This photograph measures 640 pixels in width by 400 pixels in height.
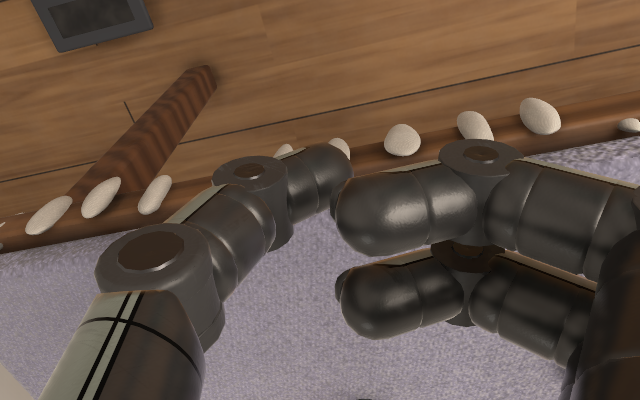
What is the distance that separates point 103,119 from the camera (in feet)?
3.577

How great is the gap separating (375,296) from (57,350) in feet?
1.497

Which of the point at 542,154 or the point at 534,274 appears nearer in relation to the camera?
the point at 534,274

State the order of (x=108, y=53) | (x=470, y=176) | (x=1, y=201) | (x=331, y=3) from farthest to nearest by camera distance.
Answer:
1. (x=1, y=201)
2. (x=108, y=53)
3. (x=331, y=3)
4. (x=470, y=176)

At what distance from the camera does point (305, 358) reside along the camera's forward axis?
1.425 ft

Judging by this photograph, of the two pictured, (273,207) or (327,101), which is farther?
(327,101)

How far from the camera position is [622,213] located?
71 millimetres

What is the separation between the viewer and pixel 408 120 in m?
1.064

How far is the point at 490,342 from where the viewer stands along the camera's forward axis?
414 millimetres

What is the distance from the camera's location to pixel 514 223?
80mm

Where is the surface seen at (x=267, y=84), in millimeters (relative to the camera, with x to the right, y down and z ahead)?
(-119, -261, 1030)

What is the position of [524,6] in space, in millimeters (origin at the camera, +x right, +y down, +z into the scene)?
(416, -393, 925)

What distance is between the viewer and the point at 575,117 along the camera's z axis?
35.0 cm

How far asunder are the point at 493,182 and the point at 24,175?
136.1 cm

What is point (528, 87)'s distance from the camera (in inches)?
39.88

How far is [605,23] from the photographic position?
3.073 ft

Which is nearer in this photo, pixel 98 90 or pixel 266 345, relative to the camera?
pixel 266 345

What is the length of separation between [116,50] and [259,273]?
83.5cm

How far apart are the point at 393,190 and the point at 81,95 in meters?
1.158

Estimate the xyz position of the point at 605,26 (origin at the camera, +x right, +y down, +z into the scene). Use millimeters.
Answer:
(589, -358, 940)

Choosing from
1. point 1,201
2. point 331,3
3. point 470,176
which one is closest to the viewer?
point 470,176

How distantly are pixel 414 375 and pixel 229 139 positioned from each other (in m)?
0.800

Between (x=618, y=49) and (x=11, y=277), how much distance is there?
44.54 inches
